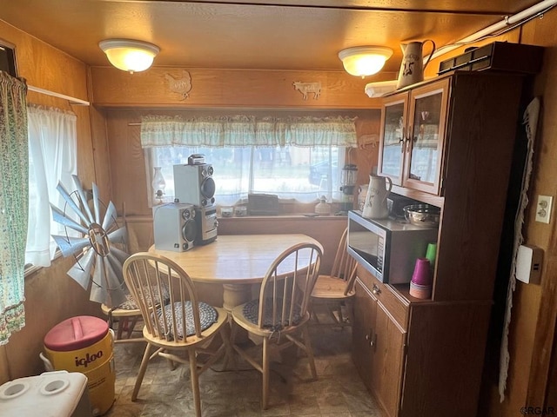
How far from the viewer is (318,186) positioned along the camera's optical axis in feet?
10.6

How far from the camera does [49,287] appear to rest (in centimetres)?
212

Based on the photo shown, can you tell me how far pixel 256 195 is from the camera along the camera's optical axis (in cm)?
311

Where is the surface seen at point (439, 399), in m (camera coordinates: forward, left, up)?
(1.70, -0.79, -0.94)

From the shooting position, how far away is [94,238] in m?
2.24

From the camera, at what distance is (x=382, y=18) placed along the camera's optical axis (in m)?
1.65

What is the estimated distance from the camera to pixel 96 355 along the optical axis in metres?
1.88

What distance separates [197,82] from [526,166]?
2.23 meters

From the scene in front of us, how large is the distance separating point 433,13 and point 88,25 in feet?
5.56

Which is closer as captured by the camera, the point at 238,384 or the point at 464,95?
the point at 464,95

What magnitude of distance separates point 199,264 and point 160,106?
4.35 ft

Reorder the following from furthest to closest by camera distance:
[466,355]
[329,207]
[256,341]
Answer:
1. [329,207]
2. [256,341]
3. [466,355]

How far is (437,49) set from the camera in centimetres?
212

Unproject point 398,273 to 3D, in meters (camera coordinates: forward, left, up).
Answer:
(1.75, -0.60, -0.33)

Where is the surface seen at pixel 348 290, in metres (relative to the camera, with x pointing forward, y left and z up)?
(2.48, -0.50, -0.59)

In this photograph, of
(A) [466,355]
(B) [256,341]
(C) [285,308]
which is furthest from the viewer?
(B) [256,341]

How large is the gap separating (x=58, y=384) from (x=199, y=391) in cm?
79

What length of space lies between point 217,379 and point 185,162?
5.80 ft

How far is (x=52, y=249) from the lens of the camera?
219 centimetres

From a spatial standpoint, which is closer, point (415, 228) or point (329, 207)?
point (415, 228)

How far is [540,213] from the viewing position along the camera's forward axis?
1.45 metres

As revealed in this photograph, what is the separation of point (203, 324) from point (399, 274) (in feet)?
3.72

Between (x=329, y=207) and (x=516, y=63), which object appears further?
(x=329, y=207)
